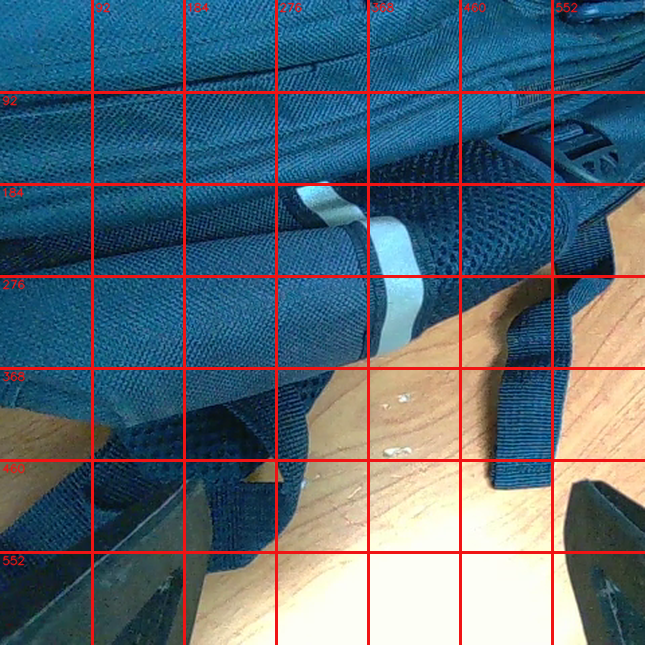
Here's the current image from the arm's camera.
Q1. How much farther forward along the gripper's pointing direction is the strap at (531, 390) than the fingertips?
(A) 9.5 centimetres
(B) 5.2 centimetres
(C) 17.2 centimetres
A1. A

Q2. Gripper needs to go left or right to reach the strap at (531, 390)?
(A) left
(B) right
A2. B

